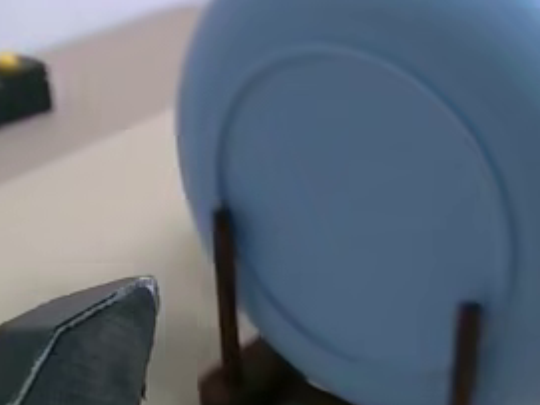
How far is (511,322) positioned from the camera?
0.237 meters

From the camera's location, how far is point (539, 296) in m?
0.227

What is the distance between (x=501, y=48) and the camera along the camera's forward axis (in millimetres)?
209

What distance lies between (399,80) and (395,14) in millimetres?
18

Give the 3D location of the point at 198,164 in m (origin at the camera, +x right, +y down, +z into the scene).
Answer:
(-0.026, -0.014, 0.301)

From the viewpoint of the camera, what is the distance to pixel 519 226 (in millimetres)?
221

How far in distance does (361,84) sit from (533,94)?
0.052 m

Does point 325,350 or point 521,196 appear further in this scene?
point 325,350

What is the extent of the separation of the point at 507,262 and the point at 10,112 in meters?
0.498

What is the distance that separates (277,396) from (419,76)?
6.45 inches

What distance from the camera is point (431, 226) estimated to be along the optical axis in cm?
24.0

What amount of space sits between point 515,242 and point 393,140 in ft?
0.155

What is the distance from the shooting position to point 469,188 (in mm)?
226

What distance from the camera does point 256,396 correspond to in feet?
1.045

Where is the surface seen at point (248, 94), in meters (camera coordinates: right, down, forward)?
(-0.006, -0.036, 0.270)

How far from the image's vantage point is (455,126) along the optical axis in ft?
0.723

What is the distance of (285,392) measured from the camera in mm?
333

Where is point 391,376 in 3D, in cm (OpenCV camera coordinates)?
(4.4, 6.3, 27.9)
